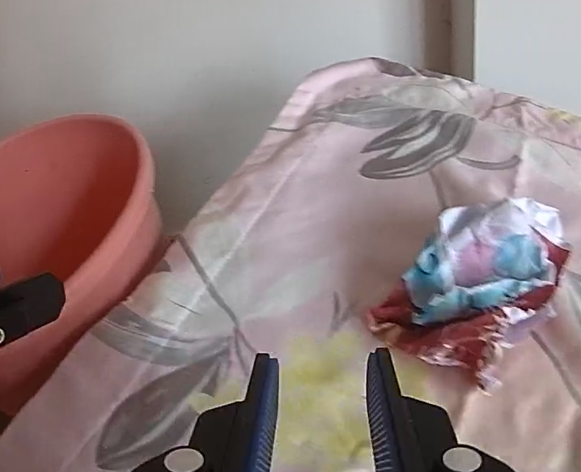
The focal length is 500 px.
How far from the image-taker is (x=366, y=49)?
686mm

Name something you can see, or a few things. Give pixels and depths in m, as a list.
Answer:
- pink floral cloth (558,447): 0.169 m
- torn dark red wrapper (448,345): 0.192 m
- crumpled blue-and-white wrapper (481,264): 0.212 m

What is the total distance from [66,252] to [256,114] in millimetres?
413

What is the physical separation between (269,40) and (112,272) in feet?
1.698

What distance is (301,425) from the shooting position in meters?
0.200

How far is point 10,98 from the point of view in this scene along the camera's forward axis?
0.691m

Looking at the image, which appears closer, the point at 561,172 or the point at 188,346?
the point at 188,346

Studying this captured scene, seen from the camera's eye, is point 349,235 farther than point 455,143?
No

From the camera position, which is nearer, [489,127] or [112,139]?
[489,127]

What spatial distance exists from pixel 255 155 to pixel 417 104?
119 millimetres

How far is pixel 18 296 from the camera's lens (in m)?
0.148

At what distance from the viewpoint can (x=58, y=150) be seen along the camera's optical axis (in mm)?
378

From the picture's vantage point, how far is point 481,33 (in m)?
0.552

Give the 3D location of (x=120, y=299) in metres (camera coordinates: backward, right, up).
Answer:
(-0.266, -0.095, -0.035)

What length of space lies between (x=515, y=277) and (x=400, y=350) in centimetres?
6.2

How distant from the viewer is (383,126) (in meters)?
0.331

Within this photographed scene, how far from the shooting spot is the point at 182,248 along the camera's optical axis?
276mm

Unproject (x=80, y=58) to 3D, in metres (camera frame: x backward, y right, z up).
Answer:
(-0.662, -0.314, 0.261)
